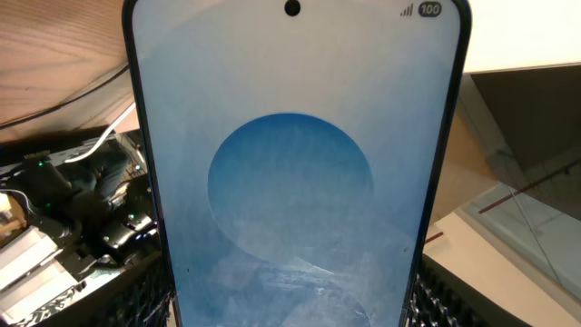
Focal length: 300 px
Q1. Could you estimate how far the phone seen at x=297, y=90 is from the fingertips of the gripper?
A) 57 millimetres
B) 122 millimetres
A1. A

